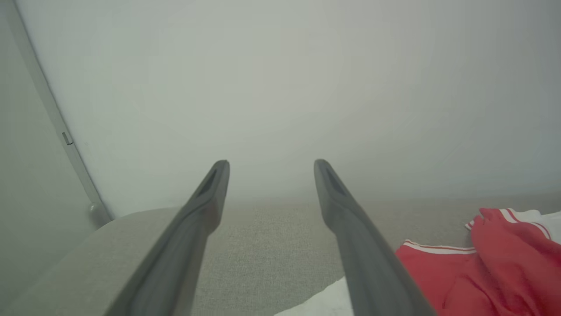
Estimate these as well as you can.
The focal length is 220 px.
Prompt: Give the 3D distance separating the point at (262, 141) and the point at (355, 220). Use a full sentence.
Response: distance from the point at (262, 141) to the point at (355, 220) is roughly 18.0 in

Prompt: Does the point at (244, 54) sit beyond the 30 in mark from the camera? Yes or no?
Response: no

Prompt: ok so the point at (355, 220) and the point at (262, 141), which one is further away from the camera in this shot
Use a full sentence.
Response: Between the point at (355, 220) and the point at (262, 141), the object deeper in the scene is the point at (262, 141).

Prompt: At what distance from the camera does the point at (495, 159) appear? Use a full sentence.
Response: The distance from the camera to the point at (495, 159) is 18.8 in.

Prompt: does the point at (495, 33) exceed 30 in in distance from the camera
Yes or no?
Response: no

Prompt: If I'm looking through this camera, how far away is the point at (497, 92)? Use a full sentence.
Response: The camera sees the point at (497, 92) at a depth of 16.8 in.

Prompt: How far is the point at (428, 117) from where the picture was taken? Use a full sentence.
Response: The distance from the camera to the point at (428, 117) is 18.1 in.

